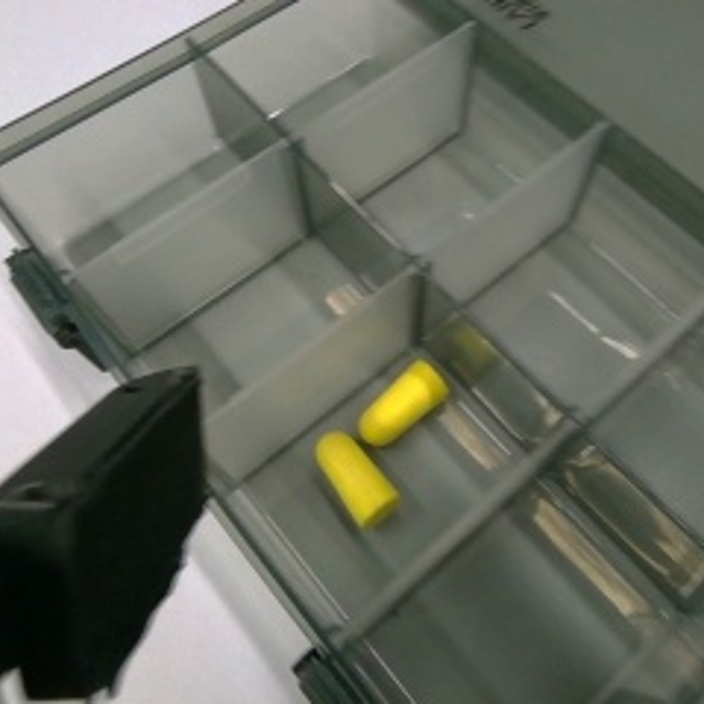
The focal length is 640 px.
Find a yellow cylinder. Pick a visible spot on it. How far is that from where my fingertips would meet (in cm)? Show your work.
Where the fingertips would meet: pixel (448, 389), depth ≈ 11.2 cm
Yellow cylinder: pixel (365, 491), depth ≈ 15.1 cm
Ahead = object depth − fingertip depth = 15.1 − 11.2 = 3.9 cm
Right of the fingertips ≈ -1.7 cm
Down from the fingertips ≈ 2.7 cm
Distance = √(ahead² + right² + down²) = √(3.9² + (-1.7)² + 2.7²) = 5.0 cm
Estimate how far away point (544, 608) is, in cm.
15.2
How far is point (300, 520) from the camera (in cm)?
16.1
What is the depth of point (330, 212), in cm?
16.6
